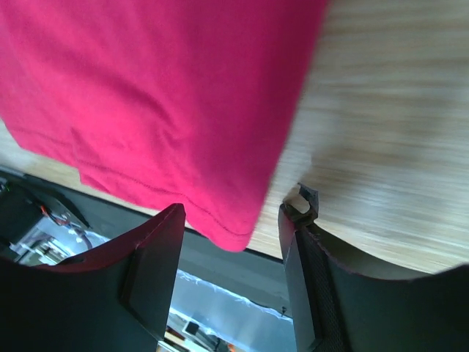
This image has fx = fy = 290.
Input: Is the red cloth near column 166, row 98 leftwards compared to the claw?
Output: Yes
